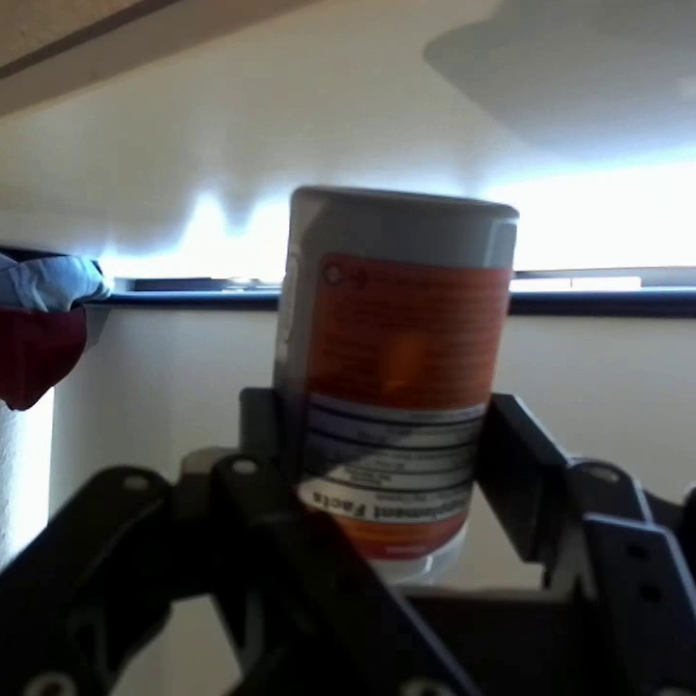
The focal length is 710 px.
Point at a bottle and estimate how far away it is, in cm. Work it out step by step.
Pixel: (407, 328)
Opposite edges: (274, 372), (490, 398)
Size in the image = √((490 − 274)² + (398 − 372)²) = 218 px
True size ≈ 4.7 cm
Distance = focal length × true size / size in the image = 710 × 4.7 / 218 = 15.3 cm
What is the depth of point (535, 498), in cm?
13.4
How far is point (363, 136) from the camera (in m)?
0.274
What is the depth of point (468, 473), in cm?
15.5
